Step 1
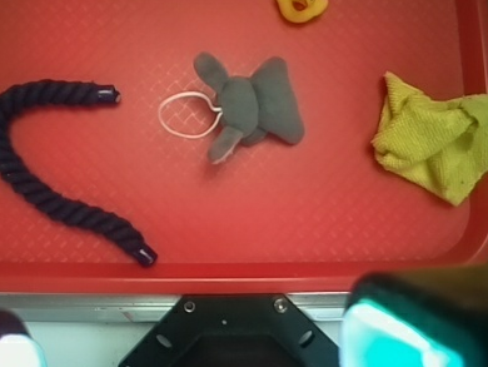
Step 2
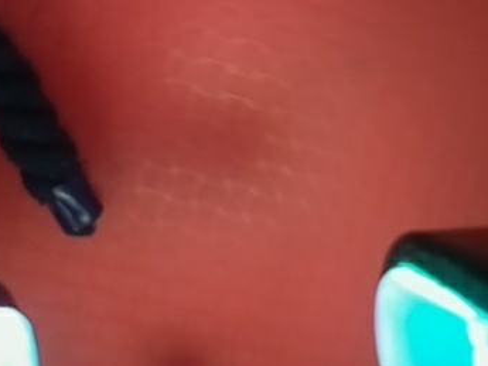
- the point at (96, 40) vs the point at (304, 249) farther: the point at (304, 249)
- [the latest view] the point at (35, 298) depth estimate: 5.3 inches
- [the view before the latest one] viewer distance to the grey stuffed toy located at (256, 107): 10.8 inches
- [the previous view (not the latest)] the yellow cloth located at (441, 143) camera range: 11.5 inches
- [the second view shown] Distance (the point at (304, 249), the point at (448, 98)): 2.6 inches
